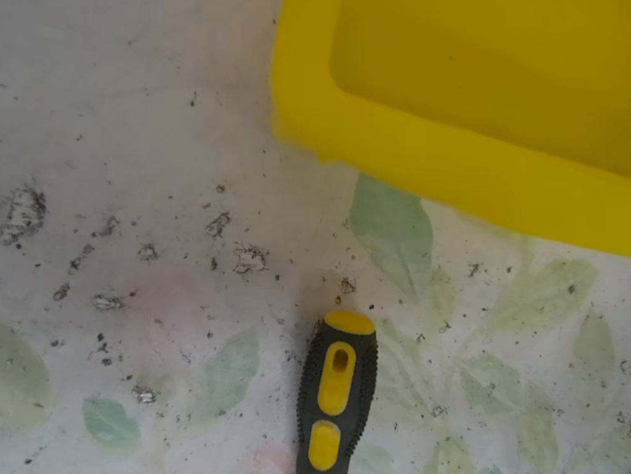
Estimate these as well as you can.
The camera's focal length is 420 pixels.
How distant is the spot at pixel (287, 267) from the spot at pixel (202, 313)? Report lengths in cm.
3 cm
Can you tell if the spot at pixel (202, 313) is closer to the camera than the spot at pixel (512, 262)?
yes
Quick sanity check: the spot at pixel (577, 333) more than 32 cm out from the camera?
no
What's the range from the camera to the spot at pixel (287, 267)? Report lengths in cm.
15 cm
camera to the spot at pixel (437, 45) distance pls
Report lengths in cm.
16 cm
i need the depth for the spot at pixel (14, 43)
Report lengths in cm.
13 cm
